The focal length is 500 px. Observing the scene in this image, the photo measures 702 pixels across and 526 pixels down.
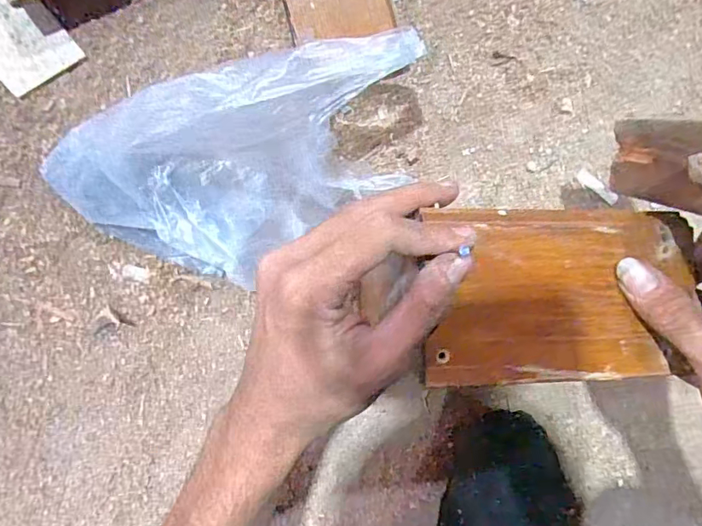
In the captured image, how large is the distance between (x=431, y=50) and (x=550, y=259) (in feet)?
0.775

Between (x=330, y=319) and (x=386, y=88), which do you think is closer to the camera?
(x=330, y=319)

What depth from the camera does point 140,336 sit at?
0.382 m

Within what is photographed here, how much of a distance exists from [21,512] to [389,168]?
0.384 meters

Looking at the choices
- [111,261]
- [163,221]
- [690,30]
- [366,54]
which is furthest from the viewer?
[690,30]

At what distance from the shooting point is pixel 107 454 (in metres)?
0.380

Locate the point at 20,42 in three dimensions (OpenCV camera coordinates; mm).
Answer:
(-234, -157, 355)

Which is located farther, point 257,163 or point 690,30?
point 690,30

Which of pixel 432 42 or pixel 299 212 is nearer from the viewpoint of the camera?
pixel 299 212

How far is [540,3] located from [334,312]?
355 mm

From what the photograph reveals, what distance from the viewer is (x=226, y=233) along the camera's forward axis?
33.5 centimetres

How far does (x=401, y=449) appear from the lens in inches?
15.62

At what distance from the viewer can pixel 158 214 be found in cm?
33.4

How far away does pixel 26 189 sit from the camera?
36.5 cm

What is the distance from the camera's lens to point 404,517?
39.8 centimetres

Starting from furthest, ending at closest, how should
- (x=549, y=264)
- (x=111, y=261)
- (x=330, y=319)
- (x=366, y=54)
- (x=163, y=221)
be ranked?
(x=111, y=261) → (x=163, y=221) → (x=366, y=54) → (x=549, y=264) → (x=330, y=319)

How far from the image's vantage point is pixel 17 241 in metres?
0.363

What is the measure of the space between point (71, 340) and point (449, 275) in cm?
30.2

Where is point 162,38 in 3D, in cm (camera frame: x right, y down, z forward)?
(-14.2, -16.9, 37.8)

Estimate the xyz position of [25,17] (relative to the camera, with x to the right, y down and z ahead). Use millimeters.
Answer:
(-230, -173, 354)

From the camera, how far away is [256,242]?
344 millimetres

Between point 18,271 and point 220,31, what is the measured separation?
233 mm

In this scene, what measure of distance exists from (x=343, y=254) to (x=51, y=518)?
0.342 meters
